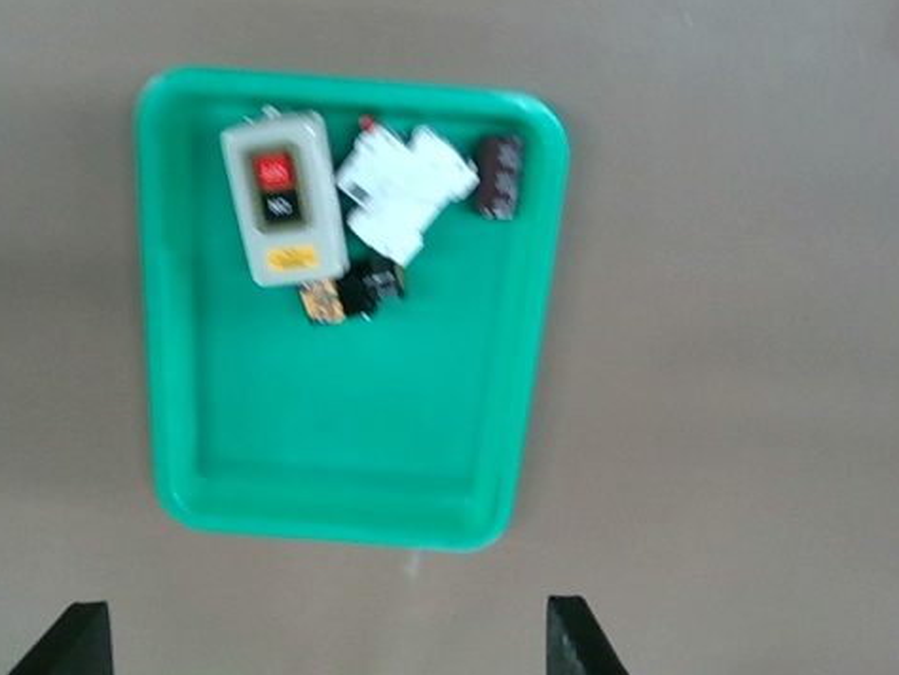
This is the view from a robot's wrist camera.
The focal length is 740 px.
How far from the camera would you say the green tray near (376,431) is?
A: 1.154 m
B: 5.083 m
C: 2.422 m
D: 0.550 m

D

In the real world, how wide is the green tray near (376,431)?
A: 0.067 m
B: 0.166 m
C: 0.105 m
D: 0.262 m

D

